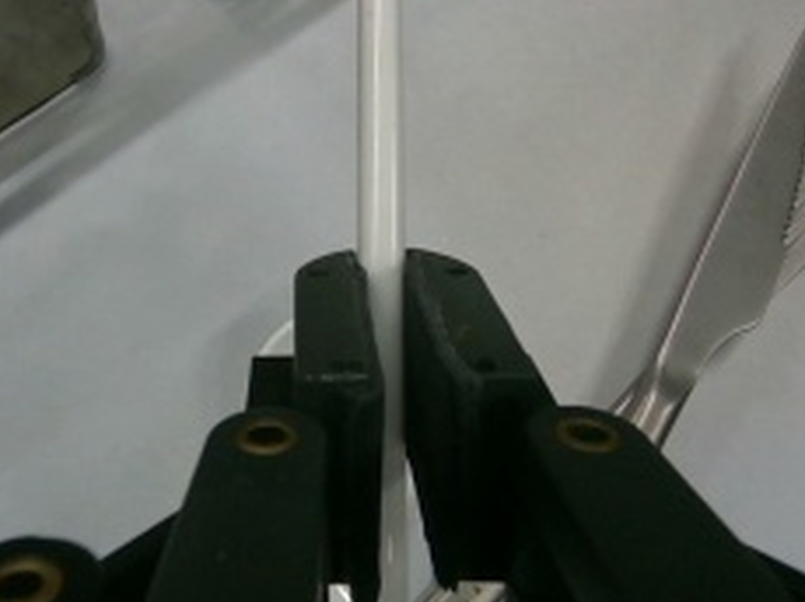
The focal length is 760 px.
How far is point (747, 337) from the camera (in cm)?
21.5
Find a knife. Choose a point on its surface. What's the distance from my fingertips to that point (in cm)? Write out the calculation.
Where the fingertips would meet: at (382, 313), depth ≈ 11.4 cm
Knife: at (729, 292), depth ≈ 20.2 cm
Forward = object depth - fingertip depth = 20.2 - 11.4 = 8.8 cm
Right of the fingertips ≈ 10.0 cm
Down from the fingertips ≈ 0.0 cm
Total distance = sqrt(forward^2 + right^2 + down^2) = sqrt(8.8^2 + 10.0^2 + 0.0^2) = 13.3 cm
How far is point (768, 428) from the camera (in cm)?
20.7
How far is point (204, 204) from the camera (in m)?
0.21
